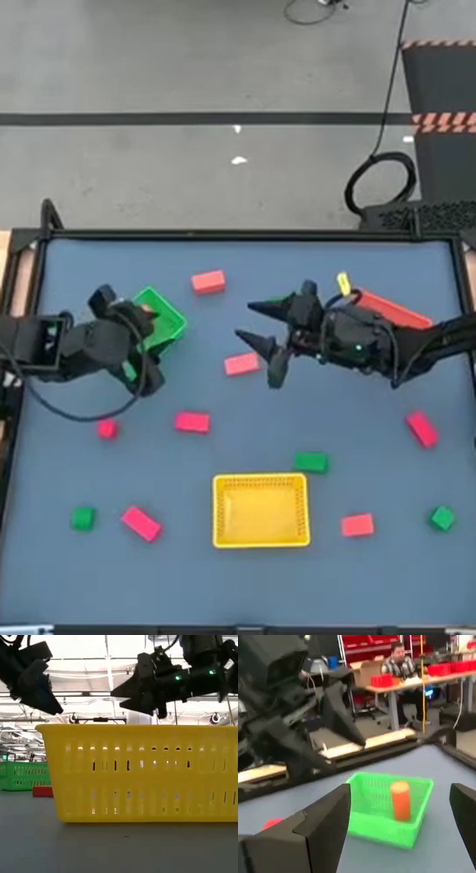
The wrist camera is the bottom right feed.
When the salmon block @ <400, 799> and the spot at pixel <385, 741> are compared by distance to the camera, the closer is the salmon block @ <400, 799>.
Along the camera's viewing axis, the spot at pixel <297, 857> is 2 in out.
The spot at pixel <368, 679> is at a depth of 107 in.
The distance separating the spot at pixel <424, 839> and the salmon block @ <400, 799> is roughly 3 in.
